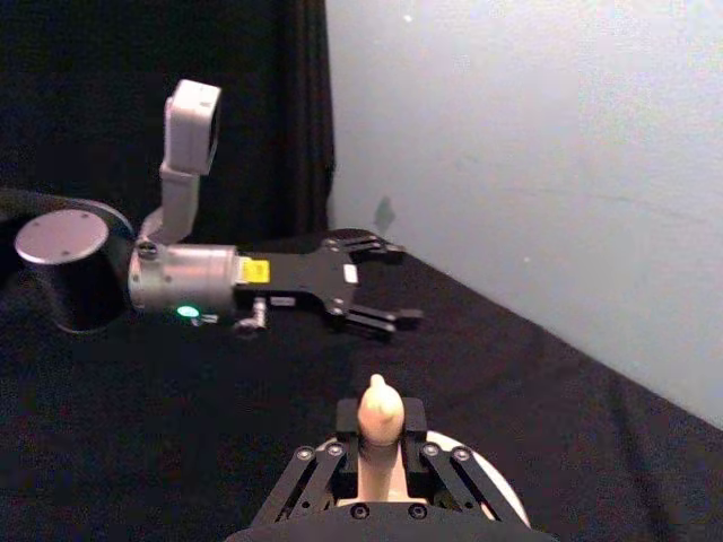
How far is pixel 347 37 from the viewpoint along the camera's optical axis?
32.55 inches

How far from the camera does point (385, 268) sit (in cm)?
72.3

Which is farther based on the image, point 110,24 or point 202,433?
point 110,24

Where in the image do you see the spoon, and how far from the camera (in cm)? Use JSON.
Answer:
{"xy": [379, 417], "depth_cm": 14.2}

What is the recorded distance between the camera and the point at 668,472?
349 millimetres

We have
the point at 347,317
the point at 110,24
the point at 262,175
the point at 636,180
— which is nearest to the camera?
the point at 347,317

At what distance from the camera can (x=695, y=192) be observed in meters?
0.384

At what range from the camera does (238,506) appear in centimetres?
31.8

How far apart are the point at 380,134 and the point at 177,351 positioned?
50.8 centimetres

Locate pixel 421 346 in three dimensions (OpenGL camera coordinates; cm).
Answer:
(7.3, -8.6, -51.6)

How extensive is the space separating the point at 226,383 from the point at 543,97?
0.462m

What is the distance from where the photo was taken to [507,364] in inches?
18.88

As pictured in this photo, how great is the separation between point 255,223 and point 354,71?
0.376 meters

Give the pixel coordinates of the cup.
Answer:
[497, 482]

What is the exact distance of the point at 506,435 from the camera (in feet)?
1.275

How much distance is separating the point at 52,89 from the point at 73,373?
0.561 m

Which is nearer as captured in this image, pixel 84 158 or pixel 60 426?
pixel 60 426

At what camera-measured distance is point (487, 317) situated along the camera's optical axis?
0.572 metres

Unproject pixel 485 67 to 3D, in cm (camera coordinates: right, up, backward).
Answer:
(16.0, 25.9, -56.1)
